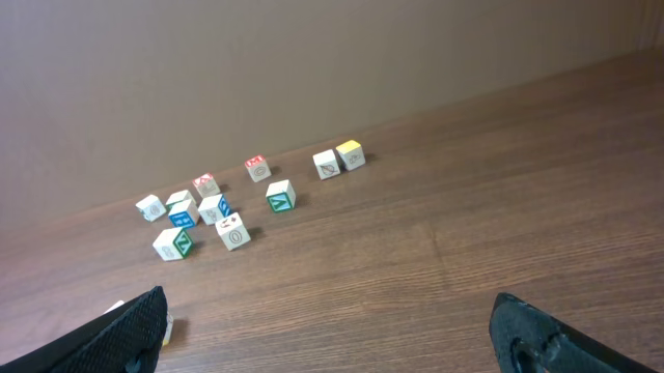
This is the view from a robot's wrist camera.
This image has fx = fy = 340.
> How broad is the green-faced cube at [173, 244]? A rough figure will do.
41 mm.
